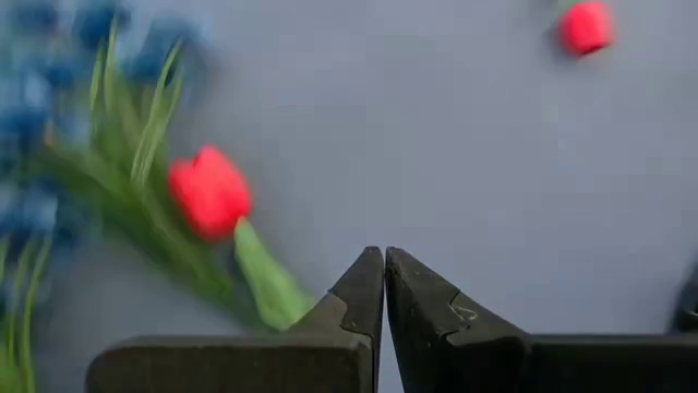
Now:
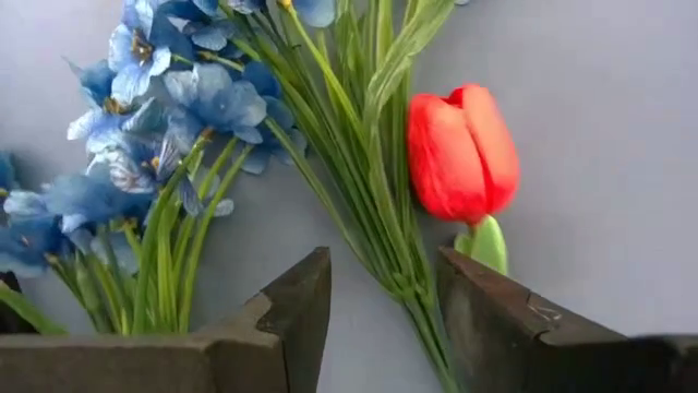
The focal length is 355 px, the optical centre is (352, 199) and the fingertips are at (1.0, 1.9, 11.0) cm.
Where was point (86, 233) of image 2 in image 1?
out of view
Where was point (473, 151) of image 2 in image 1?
[218, 187]
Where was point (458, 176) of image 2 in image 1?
[214, 203]
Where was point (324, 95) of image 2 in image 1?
[105, 178]
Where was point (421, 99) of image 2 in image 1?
[175, 161]
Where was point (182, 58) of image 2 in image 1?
out of view
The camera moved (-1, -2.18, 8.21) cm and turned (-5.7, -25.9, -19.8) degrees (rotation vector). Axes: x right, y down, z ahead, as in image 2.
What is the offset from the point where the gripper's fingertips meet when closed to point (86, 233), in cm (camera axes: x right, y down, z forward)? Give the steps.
In image 1: out of view, so can't triangulate
Depth ~ 11.3 cm
Right of the camera = (x - centre x) * depth / focal length = (86 - 352) * 11.3 / 355 = -8.5 cm
Down from the camera = (y - centre y) * depth / focal length = (233 - 199) * 11.3 / 355 = 1.1 cm
Offset = (right, down, depth) - fingertips = (-8.5, 1.1, 11.3) - (1.0, 1.9, 11.0) = (-9.5, -0.8, 0.3) cm
If I closed now, would that point be between the fingertips? no
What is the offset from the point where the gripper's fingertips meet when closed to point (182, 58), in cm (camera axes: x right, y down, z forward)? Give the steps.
In image 1: out of view, so can't triangulate
Depth ~ 11.2 cm
Right of the camera = (x - centre x) * depth / focal length = (182 - 352) * 11.2 / 355 = -5.4 cm
Down from the camera = (y - centre y) * depth / focal length = (58 - 199) * 11.2 / 355 = -4.4 cm
Offset = (right, down, depth) - fingertips = (-5.4, -4.4, 11.2) - (1.0, 1.9, 11.0) = (-6.4, -6.3, 0.2) cm
If I closed now, would that point be between the fingertips? no
